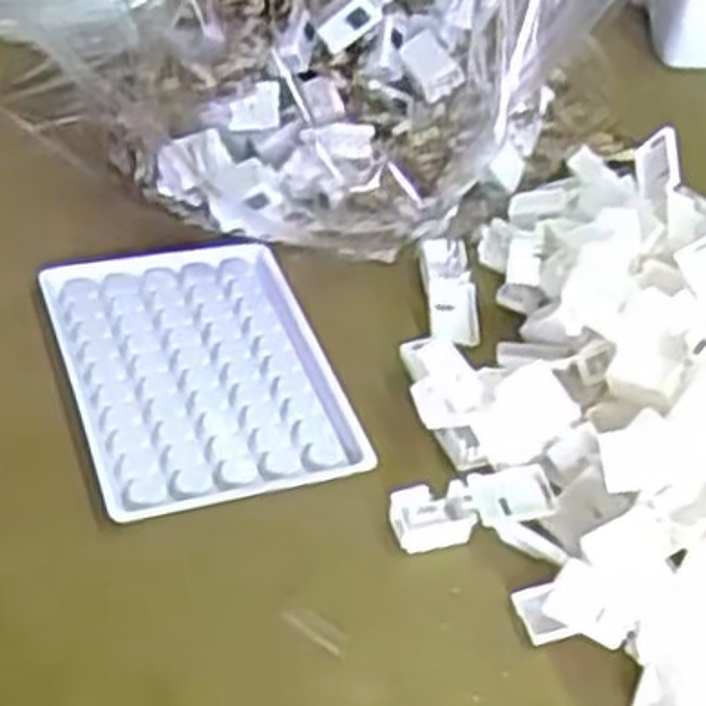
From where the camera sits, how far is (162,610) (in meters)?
0.361

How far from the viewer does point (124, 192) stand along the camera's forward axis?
19.45 inches

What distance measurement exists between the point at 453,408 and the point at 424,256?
0.293ft

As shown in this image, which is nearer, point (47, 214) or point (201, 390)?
point (201, 390)

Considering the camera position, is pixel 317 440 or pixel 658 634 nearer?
pixel 658 634

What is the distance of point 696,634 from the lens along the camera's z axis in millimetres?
354

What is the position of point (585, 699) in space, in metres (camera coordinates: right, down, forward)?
(0.071, 0.106, 0.356)

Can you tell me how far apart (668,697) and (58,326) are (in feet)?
0.827

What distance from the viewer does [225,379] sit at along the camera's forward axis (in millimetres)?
430

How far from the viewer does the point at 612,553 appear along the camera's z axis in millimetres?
366

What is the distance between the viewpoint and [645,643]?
1.170ft

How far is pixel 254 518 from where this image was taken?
391 millimetres

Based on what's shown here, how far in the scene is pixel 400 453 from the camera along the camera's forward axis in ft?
1.367

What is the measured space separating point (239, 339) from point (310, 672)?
0.464ft

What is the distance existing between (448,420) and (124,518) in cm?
11.8

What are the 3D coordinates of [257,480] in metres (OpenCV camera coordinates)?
(-0.033, 0.044, 0.399)

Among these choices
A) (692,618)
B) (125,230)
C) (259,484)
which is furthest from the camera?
(125,230)

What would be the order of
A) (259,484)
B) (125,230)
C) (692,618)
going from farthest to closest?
1. (125,230)
2. (259,484)
3. (692,618)

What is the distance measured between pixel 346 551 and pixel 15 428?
4.92 inches

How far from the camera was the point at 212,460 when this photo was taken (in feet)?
1.319

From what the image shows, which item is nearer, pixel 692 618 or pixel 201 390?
pixel 692 618

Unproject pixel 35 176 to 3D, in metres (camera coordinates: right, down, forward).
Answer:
(-0.137, -0.075, 0.505)

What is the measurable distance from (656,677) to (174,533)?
158 mm
